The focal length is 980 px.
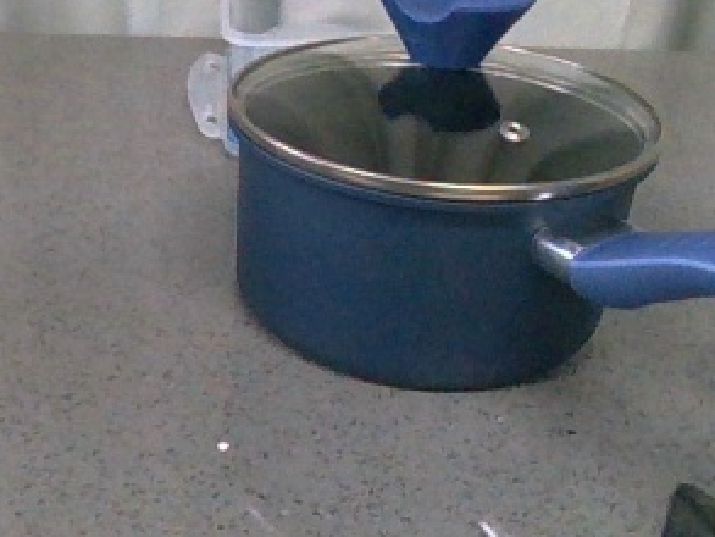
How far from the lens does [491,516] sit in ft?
1.076

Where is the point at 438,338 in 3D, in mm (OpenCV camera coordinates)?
(29, 26, 369)

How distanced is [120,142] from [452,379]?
292mm

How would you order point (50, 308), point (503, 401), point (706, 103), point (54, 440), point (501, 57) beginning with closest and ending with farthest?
point (54, 440) → point (503, 401) → point (50, 308) → point (501, 57) → point (706, 103)

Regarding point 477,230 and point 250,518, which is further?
point 477,230

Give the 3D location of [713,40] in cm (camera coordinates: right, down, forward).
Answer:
(28.7, -18.6, 84.7)

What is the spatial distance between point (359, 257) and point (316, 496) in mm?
87

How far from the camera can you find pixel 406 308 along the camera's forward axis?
36.2 cm

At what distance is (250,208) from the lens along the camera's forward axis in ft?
1.276

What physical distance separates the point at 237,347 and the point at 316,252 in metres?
0.062

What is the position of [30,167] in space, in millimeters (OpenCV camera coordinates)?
(-187, -58, 538)

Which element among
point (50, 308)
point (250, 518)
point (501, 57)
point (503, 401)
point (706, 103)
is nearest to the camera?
point (250, 518)

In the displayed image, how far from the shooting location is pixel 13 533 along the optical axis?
295mm

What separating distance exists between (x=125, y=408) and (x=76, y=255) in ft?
0.410

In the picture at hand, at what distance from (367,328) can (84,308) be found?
129 millimetres

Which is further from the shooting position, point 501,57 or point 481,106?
point 501,57

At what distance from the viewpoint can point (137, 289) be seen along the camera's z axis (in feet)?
1.416

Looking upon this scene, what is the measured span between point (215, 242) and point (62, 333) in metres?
0.104

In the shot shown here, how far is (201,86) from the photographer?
0.651m

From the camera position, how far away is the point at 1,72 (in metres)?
0.676

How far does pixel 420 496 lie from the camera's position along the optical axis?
33.2cm

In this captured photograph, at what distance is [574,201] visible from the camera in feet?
1.141

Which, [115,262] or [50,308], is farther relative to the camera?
[115,262]
